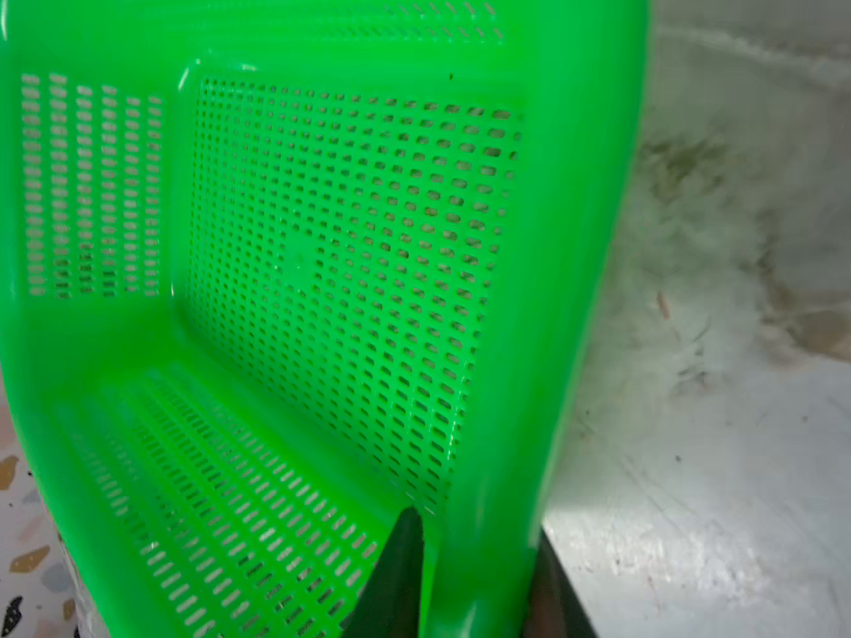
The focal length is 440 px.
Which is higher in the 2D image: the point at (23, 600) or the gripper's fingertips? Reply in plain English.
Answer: The gripper's fingertips are higher in the 2D image.
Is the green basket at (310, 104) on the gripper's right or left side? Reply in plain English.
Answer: The side of the gripper that the green basket at (310, 104) is on is the left.
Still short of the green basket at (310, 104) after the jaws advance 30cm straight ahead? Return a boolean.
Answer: false
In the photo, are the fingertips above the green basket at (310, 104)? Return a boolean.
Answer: False.
